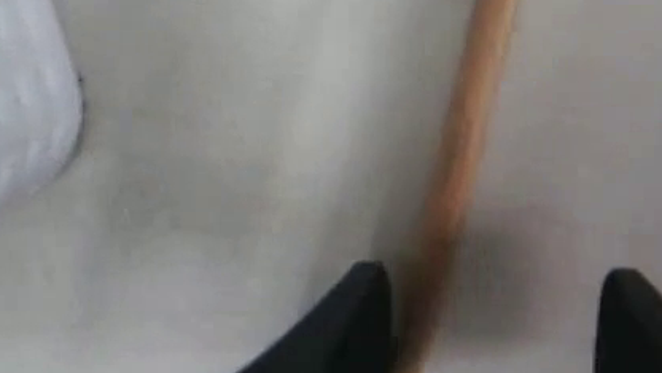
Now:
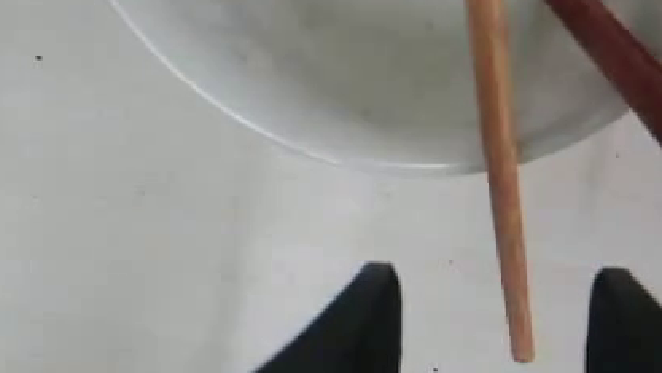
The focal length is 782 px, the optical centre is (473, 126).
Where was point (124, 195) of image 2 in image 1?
out of view
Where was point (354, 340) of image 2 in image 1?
on the gripper
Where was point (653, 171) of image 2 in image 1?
out of view
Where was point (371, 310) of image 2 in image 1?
on the gripper
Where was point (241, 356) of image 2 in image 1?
out of view
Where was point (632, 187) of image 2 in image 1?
out of view
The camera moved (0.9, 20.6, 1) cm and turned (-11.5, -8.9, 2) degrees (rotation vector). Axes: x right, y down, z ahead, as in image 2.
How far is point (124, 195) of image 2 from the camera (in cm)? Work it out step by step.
Match in image 1: out of view, so can't triangulate
Estimated depth: about 23.5 cm
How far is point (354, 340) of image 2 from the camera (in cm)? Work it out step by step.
Match in image 1: it moves with the camera, so can't triangulate
Estimated depth: about 9.0 cm
